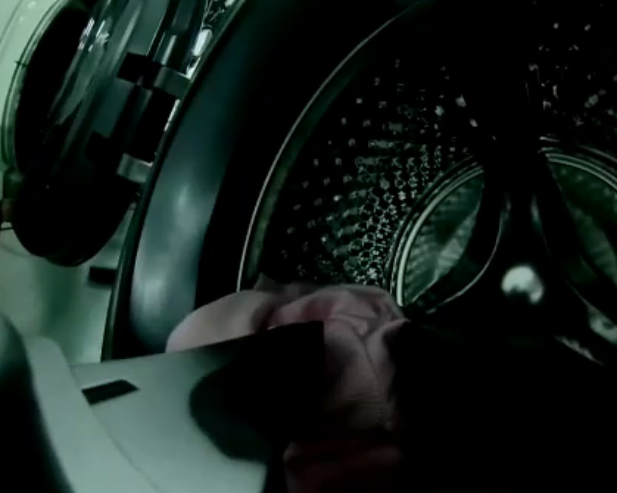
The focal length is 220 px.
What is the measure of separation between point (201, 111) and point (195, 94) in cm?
1.3

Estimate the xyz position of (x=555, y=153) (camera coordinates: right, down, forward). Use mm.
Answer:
(414, -148, 207)

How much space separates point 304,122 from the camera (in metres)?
0.175

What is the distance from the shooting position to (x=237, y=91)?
13.9 cm

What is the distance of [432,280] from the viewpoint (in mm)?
384

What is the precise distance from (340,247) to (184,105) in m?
0.310

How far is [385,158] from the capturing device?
33.2 cm

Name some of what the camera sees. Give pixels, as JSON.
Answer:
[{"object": "pink cloth", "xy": [339, 328]}]

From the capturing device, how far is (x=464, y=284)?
0.319m

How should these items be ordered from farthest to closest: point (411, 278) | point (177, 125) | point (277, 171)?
point (411, 278), point (277, 171), point (177, 125)

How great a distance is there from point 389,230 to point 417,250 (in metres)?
0.078

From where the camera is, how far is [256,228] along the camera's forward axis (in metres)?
0.198

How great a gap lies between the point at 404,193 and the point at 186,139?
1.219 ft

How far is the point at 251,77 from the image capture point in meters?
0.135

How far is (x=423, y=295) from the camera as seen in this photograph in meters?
0.398

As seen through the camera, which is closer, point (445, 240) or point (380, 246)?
point (445, 240)

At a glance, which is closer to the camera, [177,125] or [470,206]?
[177,125]

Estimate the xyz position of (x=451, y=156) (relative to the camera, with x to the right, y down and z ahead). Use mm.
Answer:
(267, -169, 340)
